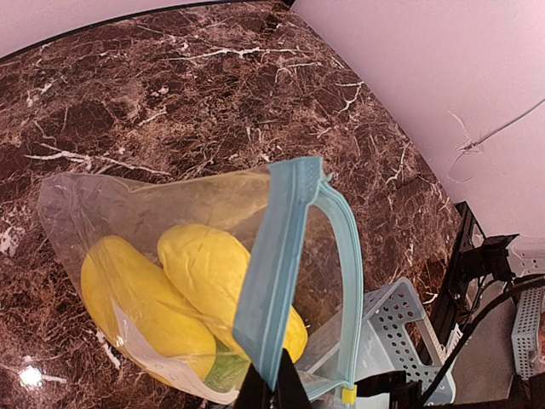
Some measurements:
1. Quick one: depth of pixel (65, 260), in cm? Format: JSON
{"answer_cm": 22.7}
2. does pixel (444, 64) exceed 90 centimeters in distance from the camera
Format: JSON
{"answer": false}
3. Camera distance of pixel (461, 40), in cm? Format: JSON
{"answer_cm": 46.2}
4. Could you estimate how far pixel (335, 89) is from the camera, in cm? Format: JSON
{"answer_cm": 53.7}
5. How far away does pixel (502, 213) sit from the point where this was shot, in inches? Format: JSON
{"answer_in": 23.2}
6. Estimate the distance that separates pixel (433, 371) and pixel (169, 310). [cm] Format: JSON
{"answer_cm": 34.3}
